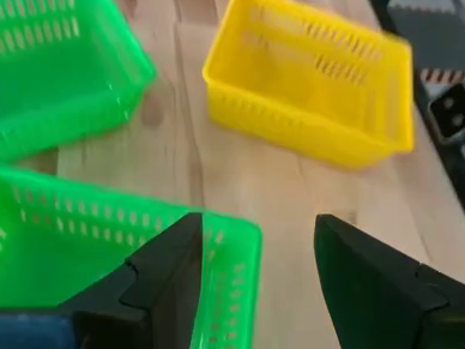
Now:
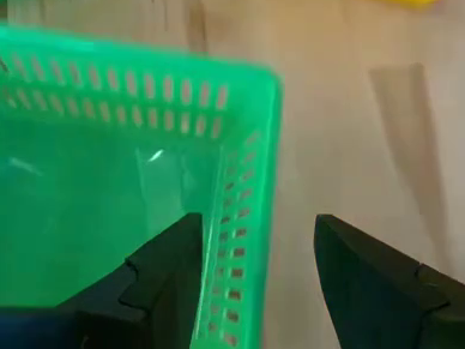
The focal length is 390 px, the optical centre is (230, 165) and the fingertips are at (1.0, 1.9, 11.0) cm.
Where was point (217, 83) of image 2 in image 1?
[216, 227]
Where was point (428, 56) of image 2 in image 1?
[360, 206]
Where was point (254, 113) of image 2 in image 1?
[240, 250]
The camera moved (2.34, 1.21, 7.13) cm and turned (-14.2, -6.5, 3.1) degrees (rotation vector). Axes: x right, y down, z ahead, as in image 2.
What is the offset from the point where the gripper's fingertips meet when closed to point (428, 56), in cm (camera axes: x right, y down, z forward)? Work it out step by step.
Match in image 1: (360, 206)
Lens distortion: small
Corrected for the turn = (360, 206) rotated by (14.2, 6.5, -3.1) degrees = (412, 100)
Shift in y = 100 - 56 = 44 px
Pixels from centre = 100 - 165 = -65 px
Depth = (focal length * move down - pixels from centre * move ahead) / shift = (390 * 1.21 - (-65) * 7.13) / 44 = (471.9 - (-463.45)) / 44 = 935.35 / 44 = 21.3 cm
Right of the camera ≈ 11.0 cm
Down from the camera ≈ -6.0 cm
From the fingertips = (right, down, depth) - fingertips = (11.0, -6.0, 21.3) - (1.0, 1.9, 11.0) = (10.0, -7.9, 10.3) cm
Between the fingers? no
